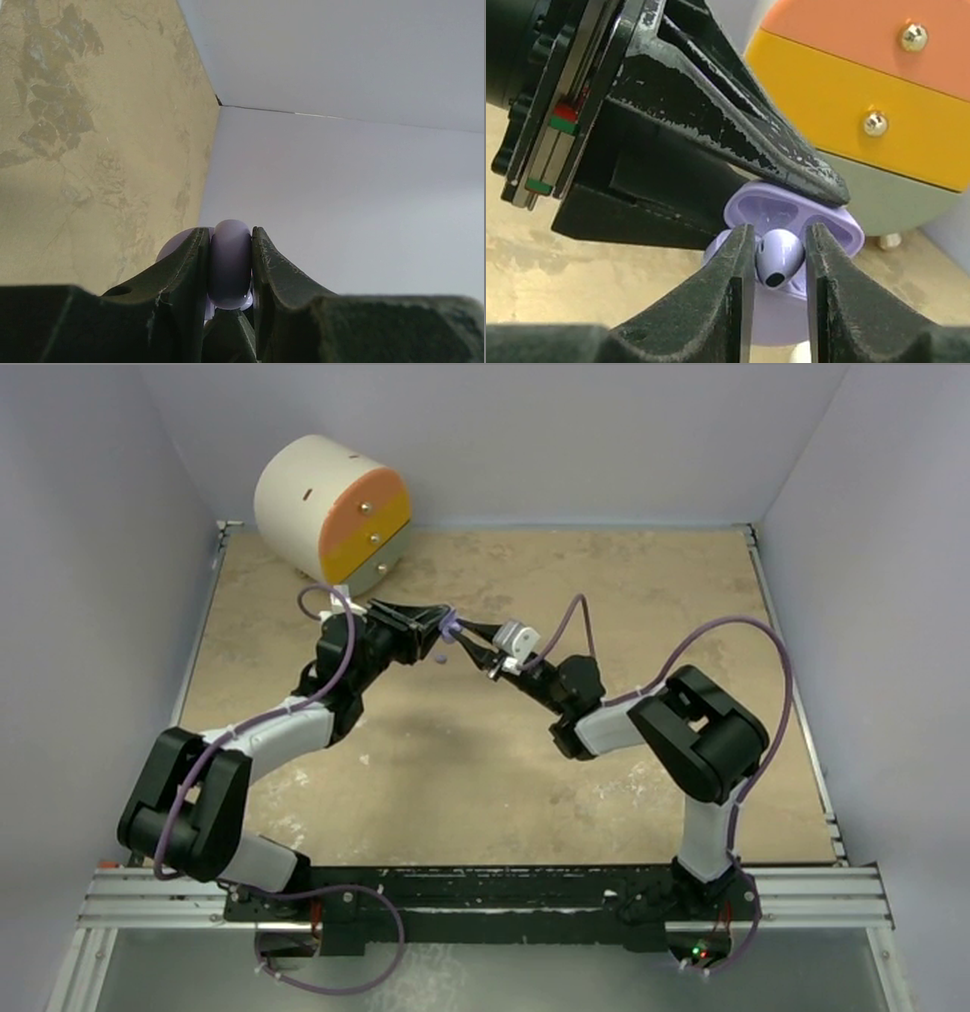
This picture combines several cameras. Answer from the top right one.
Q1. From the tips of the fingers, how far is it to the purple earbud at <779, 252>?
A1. Roughly 1.0 cm

